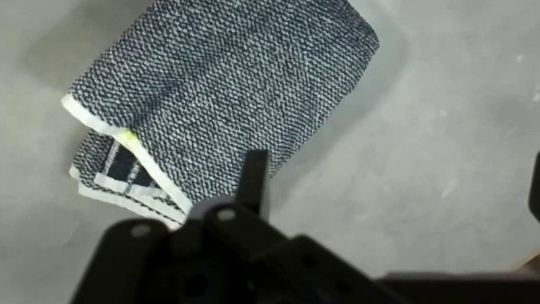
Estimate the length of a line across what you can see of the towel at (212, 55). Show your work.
True size ~ 14.0 cm
Edges: (156, 0), (302, 143)
Apparent size = sqrt((302 - 156)**2 + (143 - 0)**2) = 204 px
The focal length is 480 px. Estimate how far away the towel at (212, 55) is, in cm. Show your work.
Distance = focal length * true size / apparent size = 480 * 14.0 / 204 = 32.9 cm
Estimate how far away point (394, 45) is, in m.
0.425
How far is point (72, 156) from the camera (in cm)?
37.1
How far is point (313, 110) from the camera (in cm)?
34.4
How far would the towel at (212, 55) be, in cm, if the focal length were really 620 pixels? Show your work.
Distance = focal length * true size / apparent size = 620 * 14.0 / 204 = 42.5 cm
